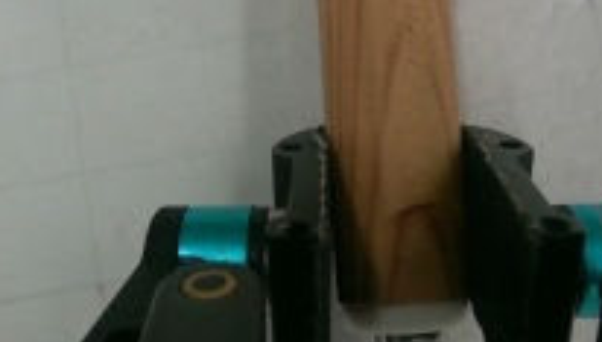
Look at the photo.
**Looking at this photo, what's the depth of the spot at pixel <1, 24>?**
0.117 meters

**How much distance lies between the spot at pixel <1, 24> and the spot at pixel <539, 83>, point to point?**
0.098 meters

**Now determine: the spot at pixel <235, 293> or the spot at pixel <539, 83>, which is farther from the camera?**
the spot at pixel <539, 83>

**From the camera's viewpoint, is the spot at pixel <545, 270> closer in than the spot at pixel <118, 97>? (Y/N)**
Y

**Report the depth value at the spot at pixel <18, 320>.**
0.114 meters

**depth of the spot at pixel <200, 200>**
0.114 meters

